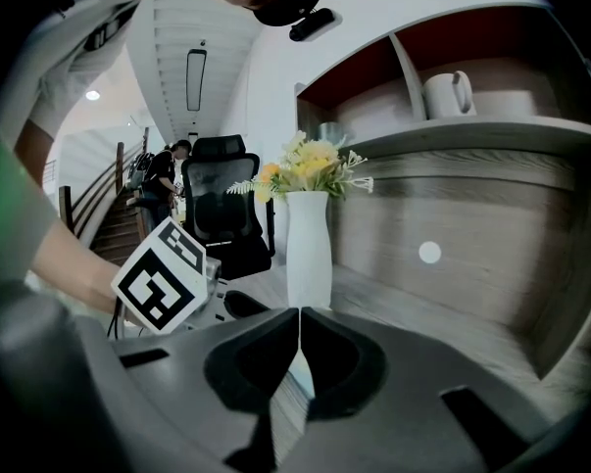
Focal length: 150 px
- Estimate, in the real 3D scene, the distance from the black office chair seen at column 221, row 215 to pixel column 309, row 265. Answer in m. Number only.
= 0.807
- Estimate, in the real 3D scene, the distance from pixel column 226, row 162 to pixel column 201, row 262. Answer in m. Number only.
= 0.991
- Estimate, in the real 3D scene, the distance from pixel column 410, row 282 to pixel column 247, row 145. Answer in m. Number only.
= 1.467
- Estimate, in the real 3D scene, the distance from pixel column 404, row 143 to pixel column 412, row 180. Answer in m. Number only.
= 0.101
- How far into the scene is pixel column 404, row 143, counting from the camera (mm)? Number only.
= 203
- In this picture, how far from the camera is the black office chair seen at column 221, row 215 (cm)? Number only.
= 86.9
